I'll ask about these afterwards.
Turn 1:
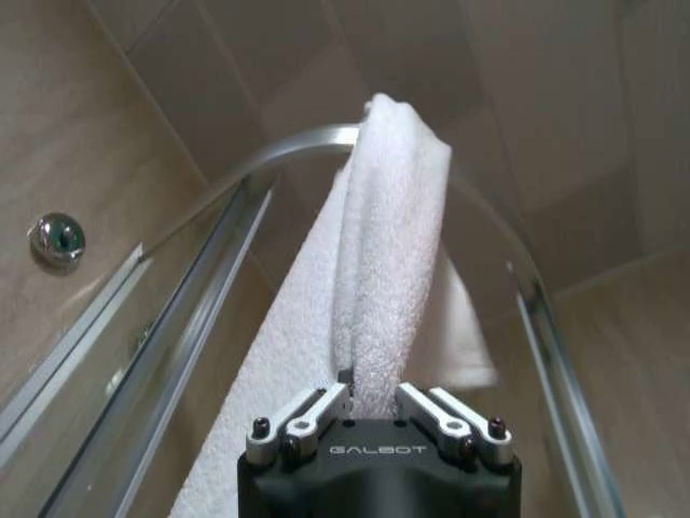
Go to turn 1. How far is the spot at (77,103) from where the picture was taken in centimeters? 88.2 centimeters
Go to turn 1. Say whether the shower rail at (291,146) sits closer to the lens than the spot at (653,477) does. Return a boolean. True
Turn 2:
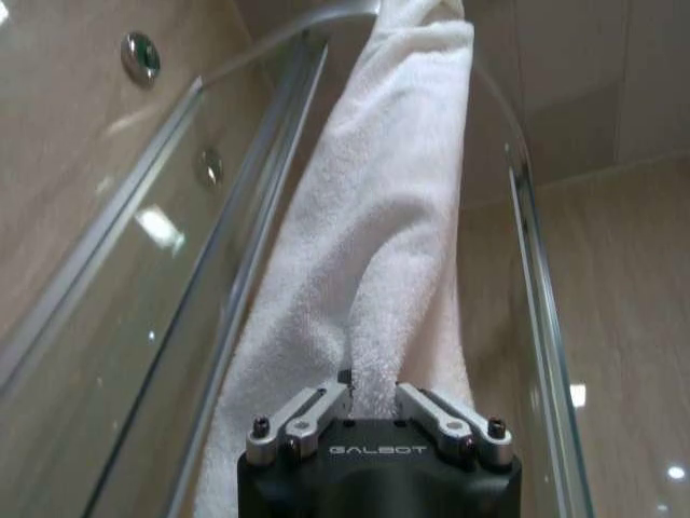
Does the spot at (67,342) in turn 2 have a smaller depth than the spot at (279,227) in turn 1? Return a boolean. True
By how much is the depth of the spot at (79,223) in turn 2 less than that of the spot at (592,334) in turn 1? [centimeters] 38.8 centimeters
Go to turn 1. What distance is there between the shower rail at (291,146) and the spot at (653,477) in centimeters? 99.0 centimeters
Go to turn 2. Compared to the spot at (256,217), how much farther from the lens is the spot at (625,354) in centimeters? 46.4 centimeters
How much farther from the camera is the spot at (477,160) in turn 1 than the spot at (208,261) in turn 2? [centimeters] 56.2 centimeters
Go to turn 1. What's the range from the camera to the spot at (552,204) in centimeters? 109.1 centimeters
